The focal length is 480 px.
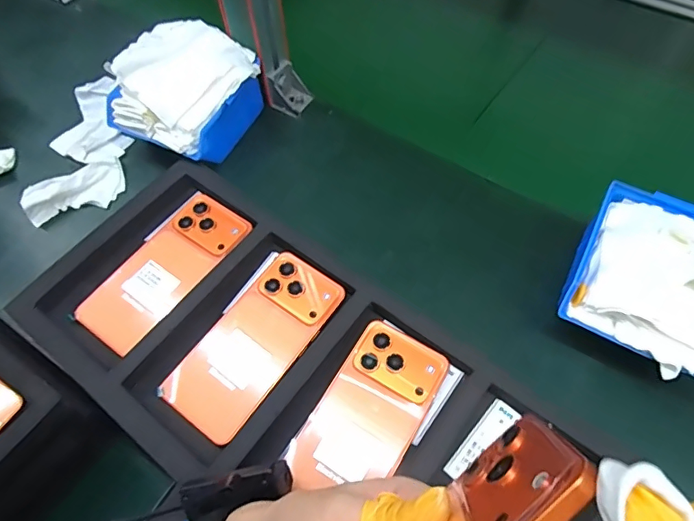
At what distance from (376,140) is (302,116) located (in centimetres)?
9.3

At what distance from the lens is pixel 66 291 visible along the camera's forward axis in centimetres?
43.7

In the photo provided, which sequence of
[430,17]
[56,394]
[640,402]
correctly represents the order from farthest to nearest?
[430,17]
[56,394]
[640,402]

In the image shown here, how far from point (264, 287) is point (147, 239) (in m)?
0.133

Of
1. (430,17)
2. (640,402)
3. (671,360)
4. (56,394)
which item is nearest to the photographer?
(671,360)

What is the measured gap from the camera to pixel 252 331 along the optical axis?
1.370 ft

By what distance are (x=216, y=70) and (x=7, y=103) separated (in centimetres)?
28.7

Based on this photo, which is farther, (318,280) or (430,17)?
(430,17)

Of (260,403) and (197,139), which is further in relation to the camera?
(197,139)

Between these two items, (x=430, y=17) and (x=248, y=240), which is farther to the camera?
(x=430, y=17)

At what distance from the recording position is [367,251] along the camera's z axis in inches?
18.58

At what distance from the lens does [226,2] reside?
482 mm

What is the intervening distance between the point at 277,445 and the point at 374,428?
7.5 cm

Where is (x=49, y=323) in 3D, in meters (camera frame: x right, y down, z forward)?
(-0.260, 0.055, 0.419)

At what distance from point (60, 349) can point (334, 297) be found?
0.236 m

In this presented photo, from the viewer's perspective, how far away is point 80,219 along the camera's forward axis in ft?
1.677

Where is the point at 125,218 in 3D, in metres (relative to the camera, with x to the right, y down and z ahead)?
(-0.217, -0.041, 0.469)

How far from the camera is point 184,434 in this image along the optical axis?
0.376 m

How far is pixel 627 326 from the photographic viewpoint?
373 mm

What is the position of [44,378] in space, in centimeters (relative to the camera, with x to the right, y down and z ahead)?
(-29.5, 11.6, 46.9)

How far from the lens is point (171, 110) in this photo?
18.93 inches

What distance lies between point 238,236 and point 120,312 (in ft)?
0.405

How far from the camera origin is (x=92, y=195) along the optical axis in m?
0.520
